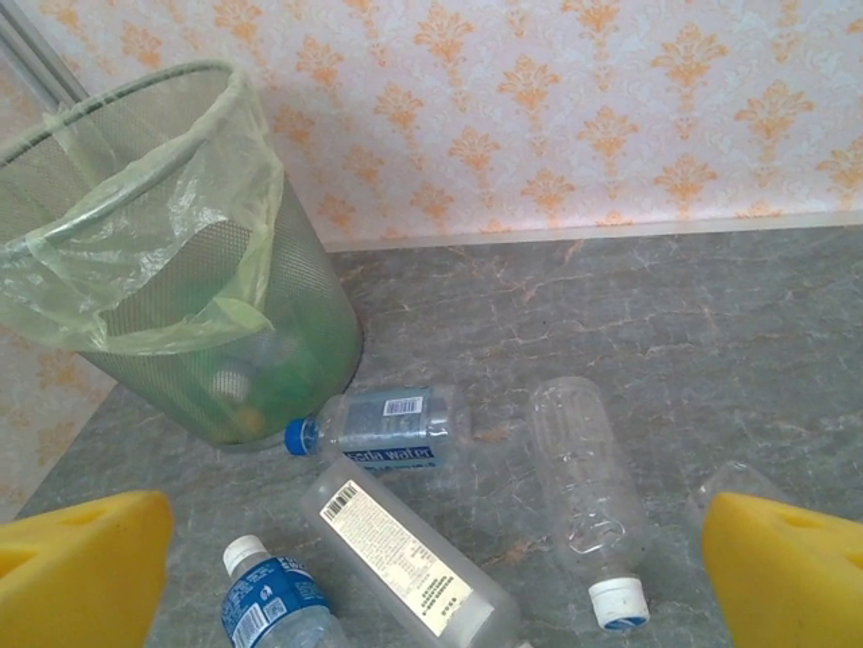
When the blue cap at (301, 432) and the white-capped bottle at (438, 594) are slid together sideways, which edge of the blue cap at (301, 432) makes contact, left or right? right
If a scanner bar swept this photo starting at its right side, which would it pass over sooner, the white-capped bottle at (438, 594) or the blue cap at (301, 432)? the white-capped bottle
